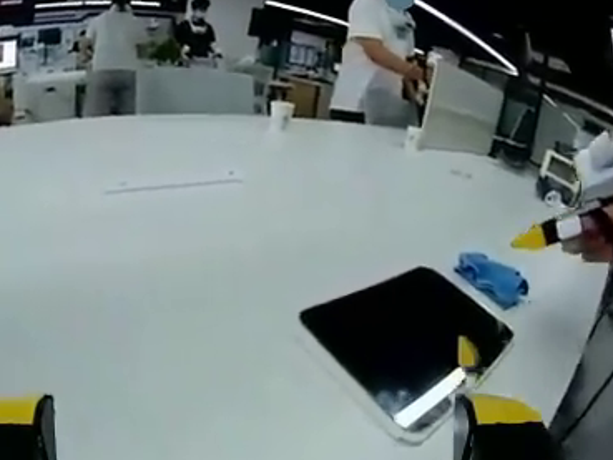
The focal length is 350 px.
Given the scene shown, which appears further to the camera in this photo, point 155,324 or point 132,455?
point 155,324

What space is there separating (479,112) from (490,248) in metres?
1.263

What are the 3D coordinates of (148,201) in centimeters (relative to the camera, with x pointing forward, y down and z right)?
(50.5, -4.7, -24.1)

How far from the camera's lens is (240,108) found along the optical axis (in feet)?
4.266

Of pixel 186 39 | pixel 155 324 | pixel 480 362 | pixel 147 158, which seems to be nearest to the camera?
pixel 155 324

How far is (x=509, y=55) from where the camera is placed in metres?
4.582

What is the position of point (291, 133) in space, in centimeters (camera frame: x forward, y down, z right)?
(110.6, -31.0, -4.2)

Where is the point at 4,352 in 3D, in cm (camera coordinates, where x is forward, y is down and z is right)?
(20.2, 10.0, -25.2)

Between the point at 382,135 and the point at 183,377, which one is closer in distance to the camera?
the point at 183,377

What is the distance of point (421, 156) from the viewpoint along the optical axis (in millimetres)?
1232

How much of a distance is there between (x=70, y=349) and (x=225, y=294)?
16.2 cm

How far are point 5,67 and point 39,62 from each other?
7.329ft

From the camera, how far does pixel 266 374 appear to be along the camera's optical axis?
0.868ft

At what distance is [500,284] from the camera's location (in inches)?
17.37

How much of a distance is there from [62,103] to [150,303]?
3000 millimetres

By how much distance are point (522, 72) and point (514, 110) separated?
343mm

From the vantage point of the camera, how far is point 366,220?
1.931 feet

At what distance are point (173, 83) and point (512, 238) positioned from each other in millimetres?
1154

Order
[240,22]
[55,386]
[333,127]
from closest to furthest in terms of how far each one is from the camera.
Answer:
1. [55,386]
2. [333,127]
3. [240,22]

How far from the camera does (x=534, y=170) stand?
1780mm

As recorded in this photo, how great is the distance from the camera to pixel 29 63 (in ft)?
10.778

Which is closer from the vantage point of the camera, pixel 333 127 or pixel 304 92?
pixel 333 127

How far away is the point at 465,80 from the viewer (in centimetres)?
138.8
